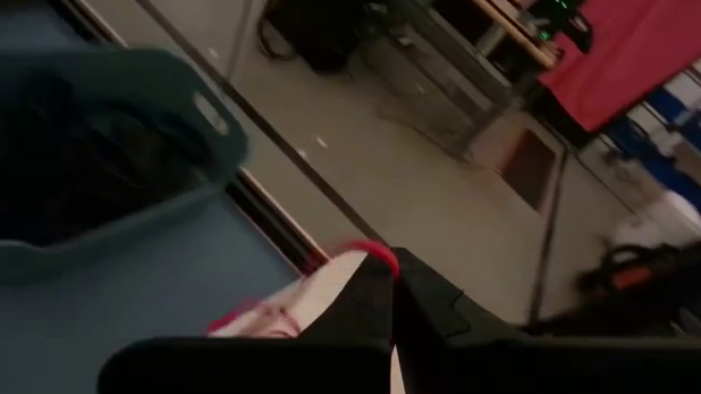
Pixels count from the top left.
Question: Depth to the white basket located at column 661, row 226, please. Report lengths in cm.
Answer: 277.5

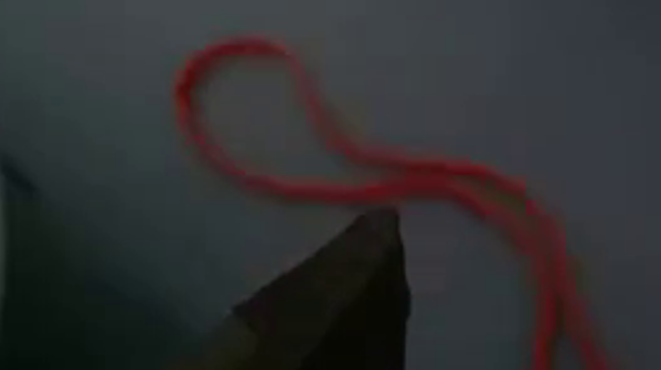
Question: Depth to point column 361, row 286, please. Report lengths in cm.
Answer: 8.3

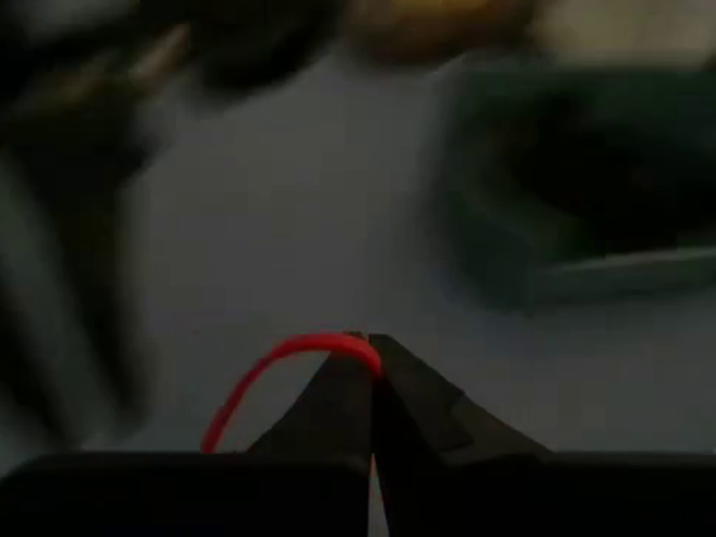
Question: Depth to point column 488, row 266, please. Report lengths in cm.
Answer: 27.0

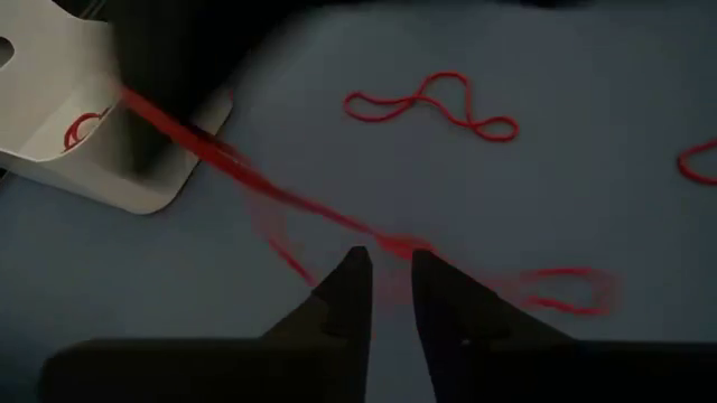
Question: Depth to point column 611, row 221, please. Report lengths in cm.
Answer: 20.3

